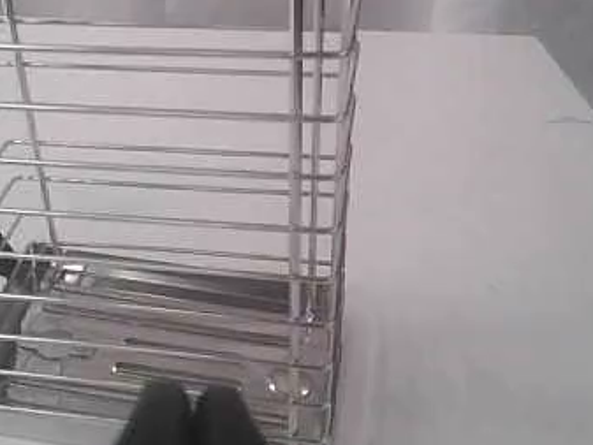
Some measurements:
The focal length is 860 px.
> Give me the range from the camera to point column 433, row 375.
0.38 meters.
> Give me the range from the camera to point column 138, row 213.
0.47 meters.
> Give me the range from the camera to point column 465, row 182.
0.52 meters.
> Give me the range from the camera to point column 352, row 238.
0.46 meters.
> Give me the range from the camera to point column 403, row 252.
0.45 meters.
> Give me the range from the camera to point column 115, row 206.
0.47 meters.
